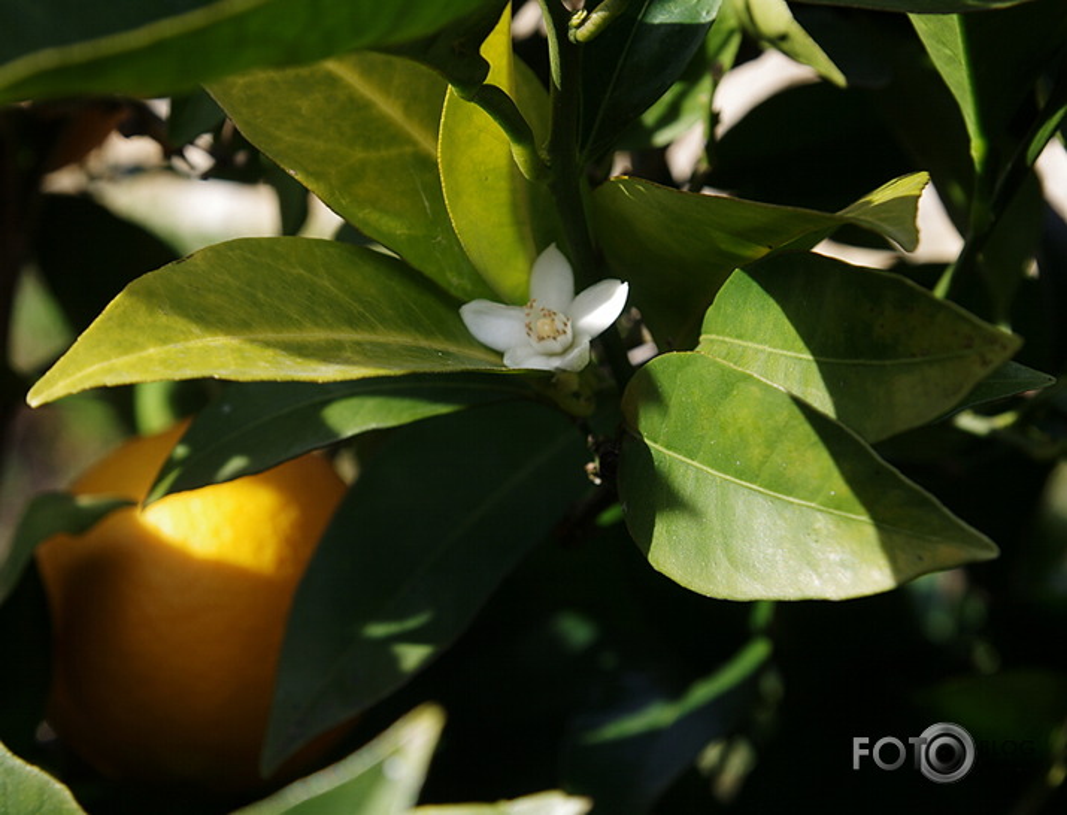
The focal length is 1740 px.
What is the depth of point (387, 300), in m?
0.319
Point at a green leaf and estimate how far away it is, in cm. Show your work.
Location: (270, 323)
Endpoints: (55, 363), (454, 309)
Size in the image = sqrt((454 - 55)**2 + (363 - 309)**2) = 403 px
Physical size ~ 6.9 cm
Distance = focal length * physical size / size in the image = 1740 * 6.9 / 403 = 29.8 cm
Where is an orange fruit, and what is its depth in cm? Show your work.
Location: (178, 617)
Endpoints: (121, 778), (229, 482)
Size in the image = sqrt((229 - 121)**2 + (778 - 482)**2) = 315 px
Physical size ~ 7.1 cm
Distance = focal length * physical size / size in the image = 1740 * 7.1 / 315 = 39.2 cm
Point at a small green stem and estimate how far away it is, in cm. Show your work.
Location: (511, 127)
Endpoints: (478, 85), (546, 176)
Size in the image = sqrt((546 - 478)**2 + (176 - 85)**2) = 114 px
Physical size ~ 2.0 cm
Distance = focal length * physical size / size in the image = 1740 * 2.0 / 114 = 30.5 cm
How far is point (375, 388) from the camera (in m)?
0.365
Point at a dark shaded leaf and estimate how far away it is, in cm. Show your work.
Location: (311, 421)
Endpoints: (164, 463), (517, 376)
Size in the image = sqrt((517 - 164)**2 + (463 - 376)**2) = 364 px
Physical size ~ 7.6 cm
Distance = focal length * physical size / size in the image = 1740 * 7.6 / 364 = 36.3 cm
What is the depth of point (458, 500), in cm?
40.3
